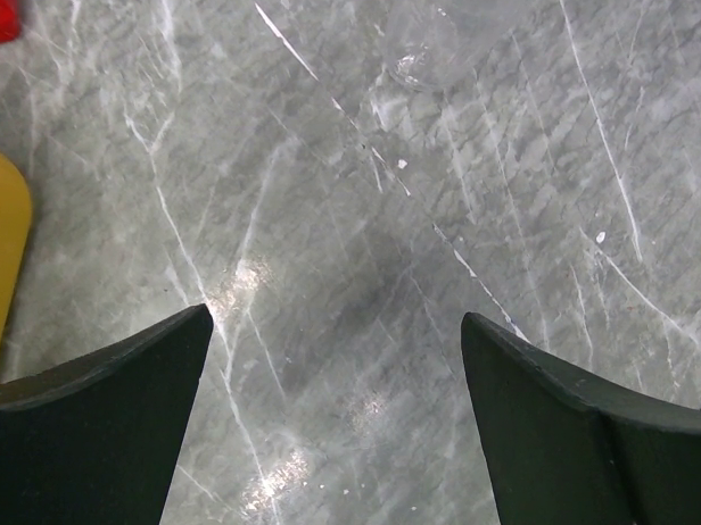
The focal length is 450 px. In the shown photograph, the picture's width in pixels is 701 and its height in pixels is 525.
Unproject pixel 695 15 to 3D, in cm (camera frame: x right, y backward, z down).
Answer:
(24.2, -31.1, -17.4)

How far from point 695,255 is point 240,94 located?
323mm

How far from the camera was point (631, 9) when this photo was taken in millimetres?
307

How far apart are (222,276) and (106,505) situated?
19.3cm

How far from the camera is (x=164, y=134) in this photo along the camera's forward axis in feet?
0.904

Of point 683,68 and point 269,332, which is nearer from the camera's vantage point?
point 269,332

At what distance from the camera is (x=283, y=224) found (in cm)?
27.9

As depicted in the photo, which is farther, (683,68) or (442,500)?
(683,68)

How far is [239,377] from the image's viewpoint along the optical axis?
271mm

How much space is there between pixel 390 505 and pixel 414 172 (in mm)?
211

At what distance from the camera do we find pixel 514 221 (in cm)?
29.2

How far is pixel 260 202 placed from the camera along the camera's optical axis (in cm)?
27.8

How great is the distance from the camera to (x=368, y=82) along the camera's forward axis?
0.288 metres

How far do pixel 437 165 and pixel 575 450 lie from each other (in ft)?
0.767

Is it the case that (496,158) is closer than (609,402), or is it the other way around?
(609,402)

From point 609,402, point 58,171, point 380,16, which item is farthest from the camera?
point 380,16

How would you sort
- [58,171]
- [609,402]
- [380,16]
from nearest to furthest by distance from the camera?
1. [609,402]
2. [58,171]
3. [380,16]

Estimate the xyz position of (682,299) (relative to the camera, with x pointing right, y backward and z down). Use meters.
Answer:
(0.226, -0.299, 0.025)

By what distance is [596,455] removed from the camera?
2.76 inches

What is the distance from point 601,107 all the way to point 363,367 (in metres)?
0.238

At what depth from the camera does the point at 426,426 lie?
0.280 m

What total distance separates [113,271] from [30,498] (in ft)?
0.736

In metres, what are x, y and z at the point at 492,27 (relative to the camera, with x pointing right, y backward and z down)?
(0.095, -0.298, -0.158)
